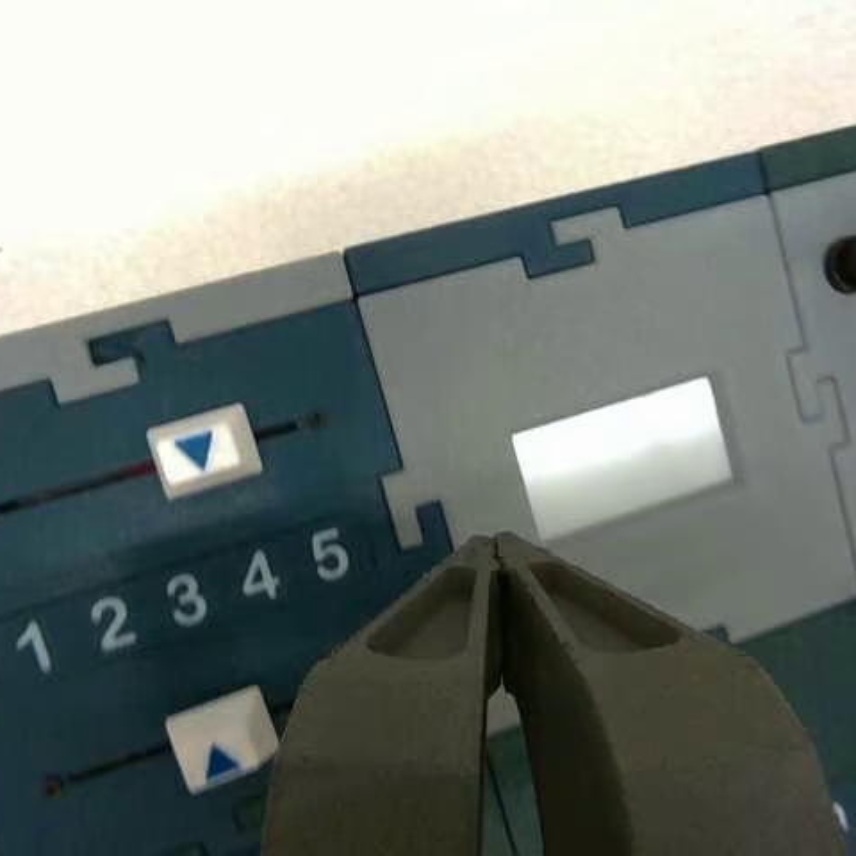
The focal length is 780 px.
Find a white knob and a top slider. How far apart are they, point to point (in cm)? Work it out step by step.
White knob: pixel (220, 735), depth: about 14.5 cm
Top slider: pixel (205, 452), depth: about 14.3 cm
Difference across the image: about 5.4 cm
Depth difference = 14.5 - 14.3 = 0.2 cm
Total distance = sqrt(difference across the image^2 + depth difference^2) = sqrt(5.4^2 + 0.2^2) = 5.4 cm
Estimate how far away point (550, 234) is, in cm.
16.9
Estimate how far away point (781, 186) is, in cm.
17.8
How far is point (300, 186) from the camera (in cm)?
24.1
